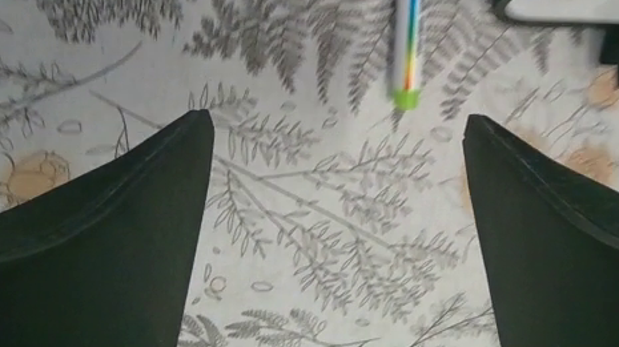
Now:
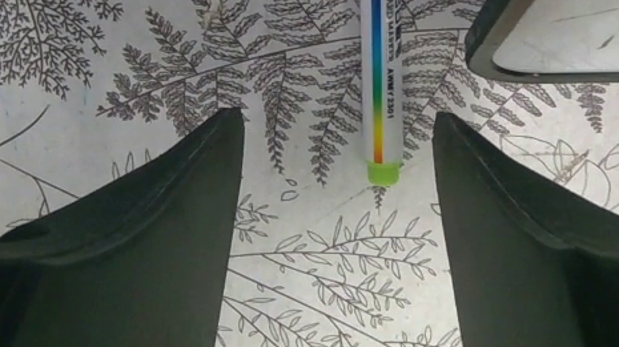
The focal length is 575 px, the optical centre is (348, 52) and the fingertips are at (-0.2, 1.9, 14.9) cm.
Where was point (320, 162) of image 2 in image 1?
[355, 95]
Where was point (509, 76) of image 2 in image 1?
[501, 23]
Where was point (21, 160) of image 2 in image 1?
[109, 91]
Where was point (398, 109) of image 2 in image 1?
[420, 51]
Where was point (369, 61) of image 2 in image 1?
[406, 13]
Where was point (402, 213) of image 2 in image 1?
[411, 136]
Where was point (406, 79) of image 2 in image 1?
[423, 30]
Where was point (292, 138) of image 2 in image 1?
[336, 75]
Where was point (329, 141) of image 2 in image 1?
[364, 77]
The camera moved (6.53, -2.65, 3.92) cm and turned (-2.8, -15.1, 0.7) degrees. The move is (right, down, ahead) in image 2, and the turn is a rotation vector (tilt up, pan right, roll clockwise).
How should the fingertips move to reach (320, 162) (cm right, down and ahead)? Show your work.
Same point in image 1: (355, 95)
Lens distortion: small
Without the rotation = (355, 95) rotated by (2.8, 15.1, -0.7) degrees = (511, 67)
Parallax in x = 511 - 320 = 191 px
Pixels from centre = 511 - 348 = 163 px
Depth = (focal length * move right - pixels from centre * move ahead) / parallax = (575 * 6.53 - 163 * 3.92) / 191 = (3754.75 - 638.96) / 191 = 3115.79 / 191 = 16.3 cm
Right of the camera = (x - centre x) * depth / focal length = (320 - 348) * 16.3 / 575 = -0.8 cm
Down from the camera = (y - centre y) * depth / focal length = (162 - 52) * 16.3 / 575 = 3.1 cm
Offset = (right, down, depth) - fingertips = (-0.8, 3.1, 16.3) - (-0.2, 1.9, 14.9) = (-0.6, 1.2, 1.4) cm
Would closing now pinch that exact spot? no
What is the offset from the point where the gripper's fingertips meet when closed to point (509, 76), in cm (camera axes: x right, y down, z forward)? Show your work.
Same point in image 1: (501, 23)
Lens distortion: small
Without the rotation = (501, 23) rotated by (2.8, 15.1, -0.7) degrees = (680, -14)
Parallax in x = 680 - 509 = 171 px
Pixels from centre = 680 - 348 = 332 px
Depth = (focal length * move right - pixels from centre * move ahead) / parallax = (575 * 6.53 - 332 * 3.92) / 171 = (3754.75 - 1301.44) / 171 = 2453.31 / 171 = 14.3 cm
Right of the camera = (x - centre x) * depth / focal length = (509 - 348) * 14.3 / 575 = 4.0 cm
Down from the camera = (y - centre y) * depth / focal length = (76 - 52) * 14.3 / 575 = 0.6 cm
Offset = (right, down, depth) - fingertips = (4.0, 0.6, 14.3) - (-0.2, 1.9, 14.9) = (4.2, -1.3, -0.6) cm
Would closing now pinch that exact spot? maybe
